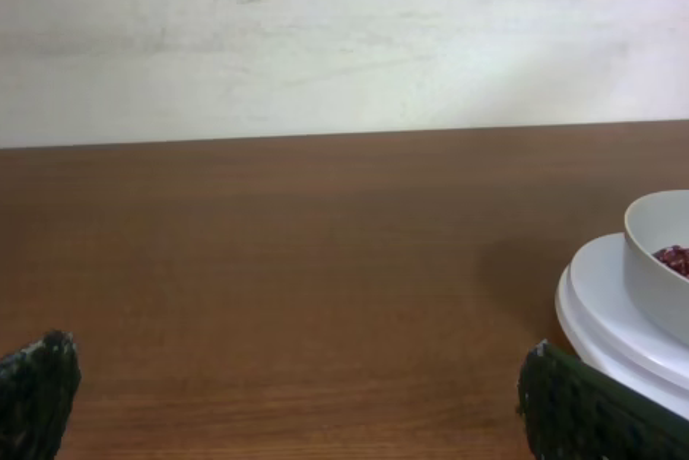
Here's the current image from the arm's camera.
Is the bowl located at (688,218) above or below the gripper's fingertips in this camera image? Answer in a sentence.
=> In the camera image, the bowl located at (688,218) is above the gripper's fingertips.
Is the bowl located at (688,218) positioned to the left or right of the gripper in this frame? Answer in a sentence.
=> For alignment with the bowl, the direction of travel is right.
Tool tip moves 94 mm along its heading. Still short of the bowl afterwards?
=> yes
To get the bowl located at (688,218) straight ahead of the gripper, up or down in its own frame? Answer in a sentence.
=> For pointing at the bowl located at (688,218), the required vertical shift in the gripper frame is down.
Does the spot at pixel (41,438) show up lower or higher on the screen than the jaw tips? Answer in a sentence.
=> In the photo, the spot at pixel (41,438) appears lower than the jaw tips.
